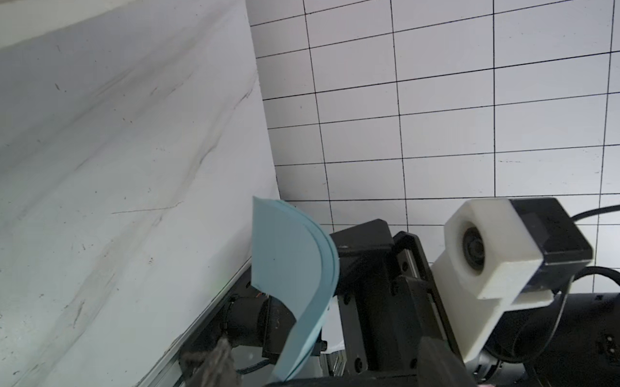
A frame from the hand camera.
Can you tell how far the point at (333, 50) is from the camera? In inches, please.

24.3 inches

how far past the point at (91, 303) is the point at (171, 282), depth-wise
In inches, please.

3.8 inches

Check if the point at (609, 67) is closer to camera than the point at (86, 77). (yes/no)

no

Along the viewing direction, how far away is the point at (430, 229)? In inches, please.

26.8 inches

